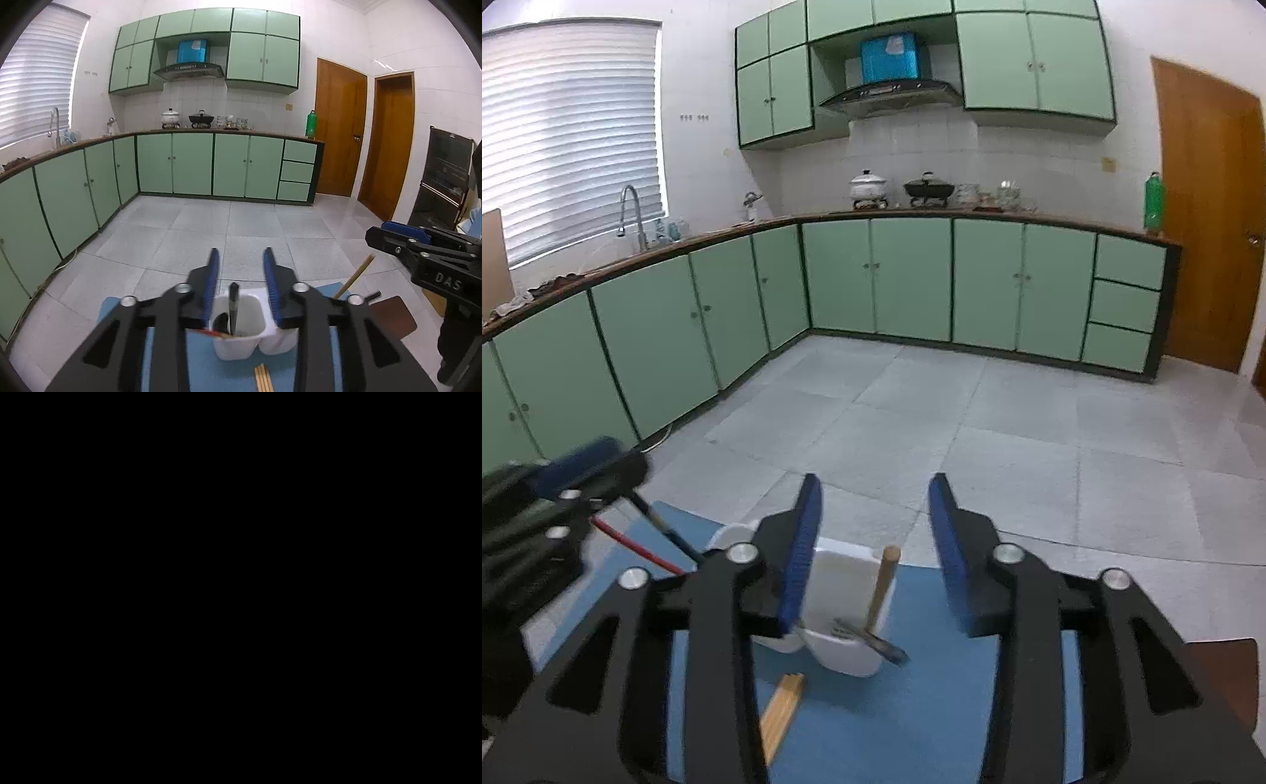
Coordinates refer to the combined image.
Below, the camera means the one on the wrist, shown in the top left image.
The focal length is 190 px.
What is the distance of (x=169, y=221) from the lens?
1588mm

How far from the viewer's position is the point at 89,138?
145.8 cm

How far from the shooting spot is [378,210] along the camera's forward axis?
207.9cm

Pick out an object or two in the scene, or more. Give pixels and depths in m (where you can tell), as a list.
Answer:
- black-handled utensil [233, 302]
- grey tiled floor [241, 223]: 1.663 m
- white two-part utensil holder [241, 347]: 0.198 m
- blue mat [199, 363]
- dark appliance [443, 178]
- brown table [393, 320]

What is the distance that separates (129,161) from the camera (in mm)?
1723

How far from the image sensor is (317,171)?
6.296 ft

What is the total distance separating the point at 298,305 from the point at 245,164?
1899 mm

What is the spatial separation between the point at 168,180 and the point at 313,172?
165.0 cm

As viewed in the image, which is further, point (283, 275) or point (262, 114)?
point (262, 114)

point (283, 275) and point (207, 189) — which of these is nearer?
point (283, 275)

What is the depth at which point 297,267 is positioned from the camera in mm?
1181

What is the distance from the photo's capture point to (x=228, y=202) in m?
2.053

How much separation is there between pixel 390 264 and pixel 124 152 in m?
2.757

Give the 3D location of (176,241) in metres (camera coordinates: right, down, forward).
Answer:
(-0.483, 0.278, 1.339)

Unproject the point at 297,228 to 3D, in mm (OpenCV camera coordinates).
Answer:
(532, 217, 1651)

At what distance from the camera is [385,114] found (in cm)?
180.2

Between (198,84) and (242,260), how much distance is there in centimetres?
213.4

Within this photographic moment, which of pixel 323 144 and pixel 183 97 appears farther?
pixel 183 97
